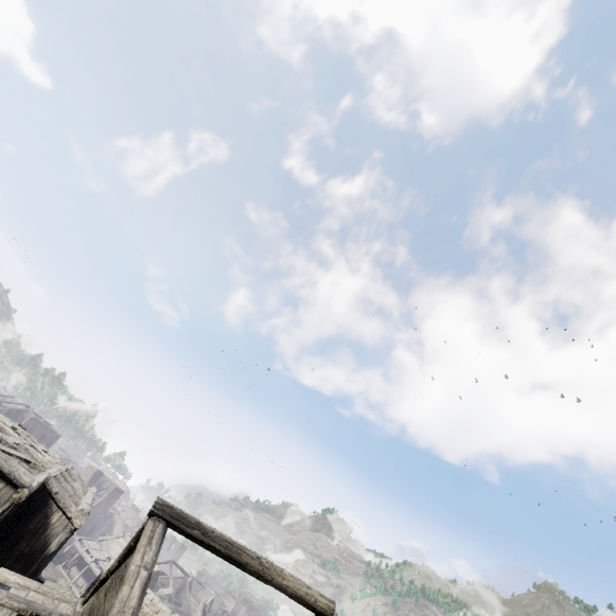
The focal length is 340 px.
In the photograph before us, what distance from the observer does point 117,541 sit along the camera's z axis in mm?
41183

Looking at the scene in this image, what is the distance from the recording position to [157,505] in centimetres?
766

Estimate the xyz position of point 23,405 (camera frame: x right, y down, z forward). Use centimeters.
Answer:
(-4390, 1518, 5209)

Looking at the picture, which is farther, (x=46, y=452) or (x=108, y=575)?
(x=46, y=452)

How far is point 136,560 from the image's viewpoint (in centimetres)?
624

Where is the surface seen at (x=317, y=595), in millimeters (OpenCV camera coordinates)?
(225, 6997, 8020)

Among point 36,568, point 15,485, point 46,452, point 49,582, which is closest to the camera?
point 15,485

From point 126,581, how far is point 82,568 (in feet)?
159

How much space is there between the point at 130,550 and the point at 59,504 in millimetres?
8302

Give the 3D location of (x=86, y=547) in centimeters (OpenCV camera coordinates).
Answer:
(-2603, 2820, 3903)

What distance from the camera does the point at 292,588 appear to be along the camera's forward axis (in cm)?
785

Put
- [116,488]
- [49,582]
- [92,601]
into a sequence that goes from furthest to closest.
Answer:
1. [116,488]
2. [49,582]
3. [92,601]

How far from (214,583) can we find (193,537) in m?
78.4

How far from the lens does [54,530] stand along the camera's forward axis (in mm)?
12992

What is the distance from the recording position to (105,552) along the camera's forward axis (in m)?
40.2

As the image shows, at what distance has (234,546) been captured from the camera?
788 cm

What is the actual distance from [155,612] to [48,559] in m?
9.34

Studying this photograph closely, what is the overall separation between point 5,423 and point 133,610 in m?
16.6

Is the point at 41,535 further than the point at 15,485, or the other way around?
the point at 41,535

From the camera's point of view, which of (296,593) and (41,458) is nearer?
(296,593)

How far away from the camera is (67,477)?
56.3 ft

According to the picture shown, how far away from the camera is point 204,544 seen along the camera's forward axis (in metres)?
7.69

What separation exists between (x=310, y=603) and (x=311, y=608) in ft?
0.34
